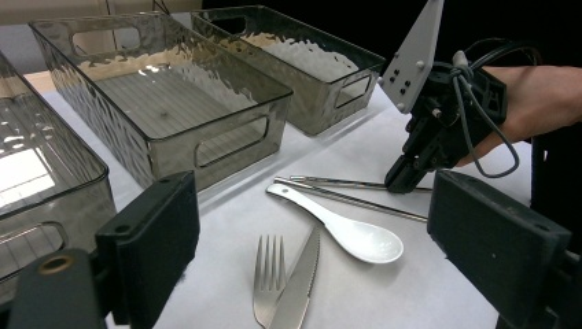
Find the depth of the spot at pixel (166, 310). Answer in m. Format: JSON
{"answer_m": 0.198}
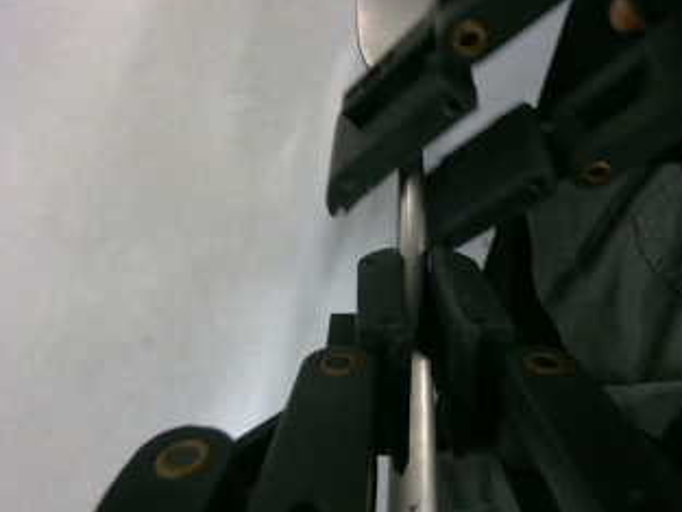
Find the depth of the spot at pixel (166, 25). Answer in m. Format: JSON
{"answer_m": 0.135}
